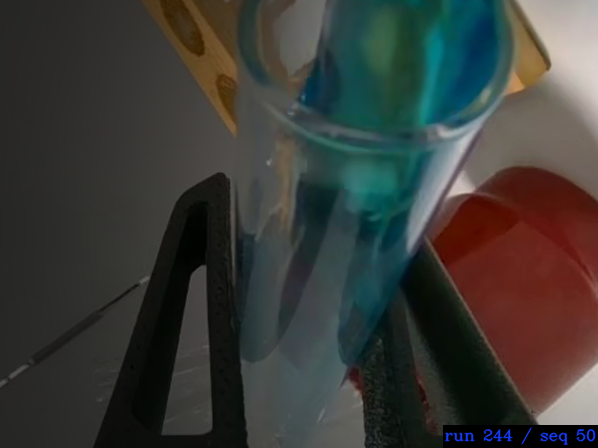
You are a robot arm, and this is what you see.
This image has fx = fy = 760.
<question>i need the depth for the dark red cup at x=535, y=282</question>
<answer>Roughly 25.4 centimeters</answer>
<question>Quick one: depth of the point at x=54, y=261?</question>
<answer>Roughly 40.8 centimeters</answer>
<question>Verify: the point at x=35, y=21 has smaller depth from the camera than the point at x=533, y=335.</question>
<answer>No</answer>
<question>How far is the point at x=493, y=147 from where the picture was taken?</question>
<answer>Roughly 30.0 centimeters</answer>
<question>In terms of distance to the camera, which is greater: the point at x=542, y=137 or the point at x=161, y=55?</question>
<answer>The point at x=161, y=55</answer>
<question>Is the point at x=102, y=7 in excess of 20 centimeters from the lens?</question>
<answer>Yes</answer>
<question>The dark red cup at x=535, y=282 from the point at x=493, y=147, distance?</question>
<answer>Roughly 6.8 centimeters</answer>
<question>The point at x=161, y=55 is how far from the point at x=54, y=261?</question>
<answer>Roughly 13.4 centimeters</answer>
